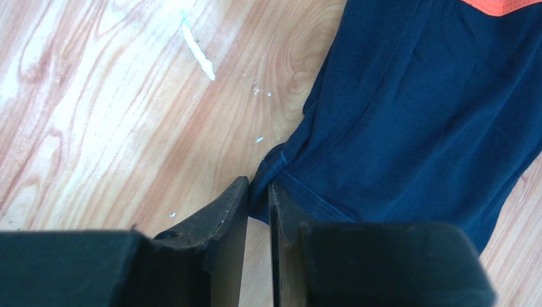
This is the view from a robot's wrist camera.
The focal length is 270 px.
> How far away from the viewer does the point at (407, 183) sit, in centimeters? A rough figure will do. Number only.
17
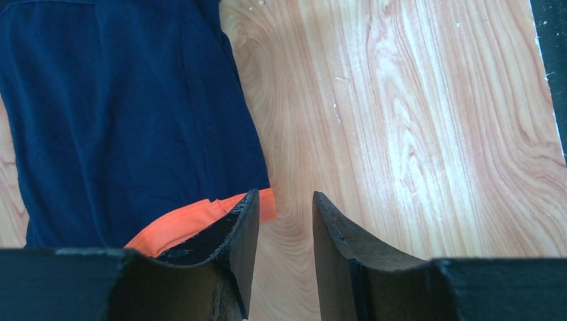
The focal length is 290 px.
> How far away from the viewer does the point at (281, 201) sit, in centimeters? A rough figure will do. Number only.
19
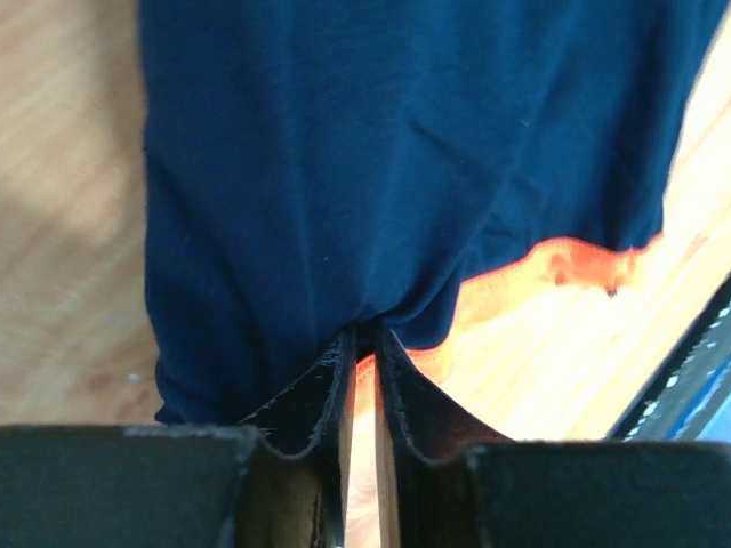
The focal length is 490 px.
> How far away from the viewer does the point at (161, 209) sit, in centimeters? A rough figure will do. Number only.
11
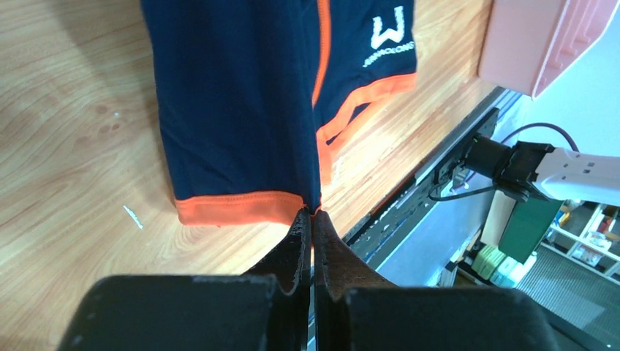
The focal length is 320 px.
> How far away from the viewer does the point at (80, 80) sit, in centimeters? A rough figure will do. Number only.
15
